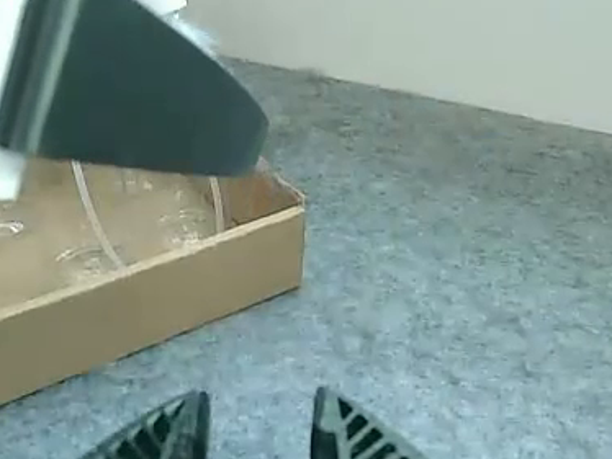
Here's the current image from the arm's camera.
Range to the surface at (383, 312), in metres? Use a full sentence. The distance from the camera to the surface at (383, 312) is 0.306 metres.
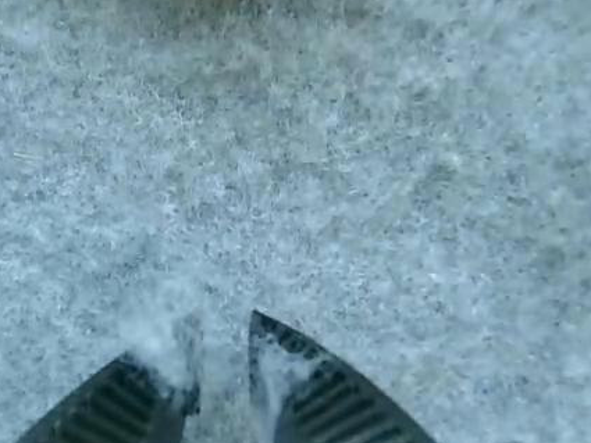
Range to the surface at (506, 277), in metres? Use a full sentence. The distance from the camera to the surface at (506, 277) is 0.130 metres.
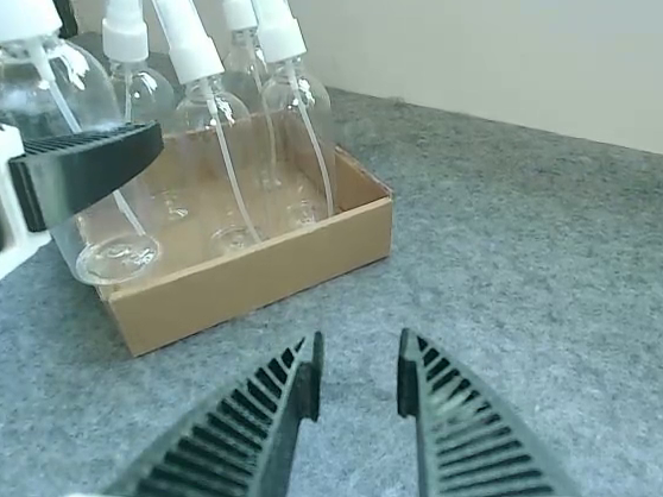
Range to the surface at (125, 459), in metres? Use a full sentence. The distance from the camera to the surface at (125, 459) is 0.228 metres.
